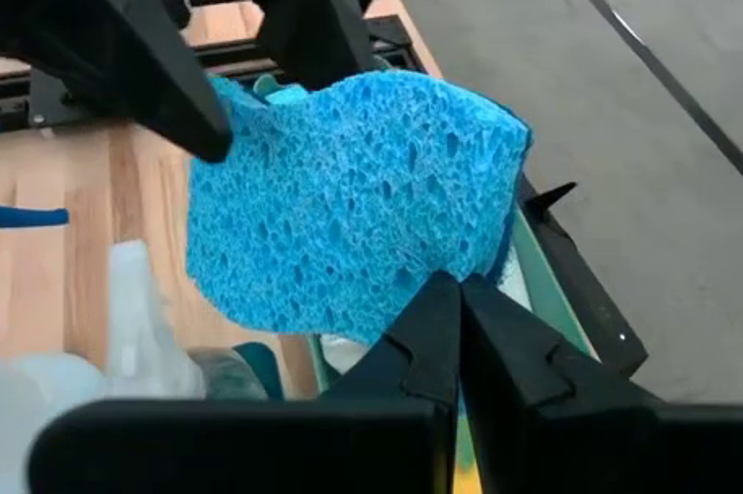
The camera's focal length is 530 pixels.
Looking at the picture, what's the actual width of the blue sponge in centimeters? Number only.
6.1
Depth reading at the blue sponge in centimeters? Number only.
12.2
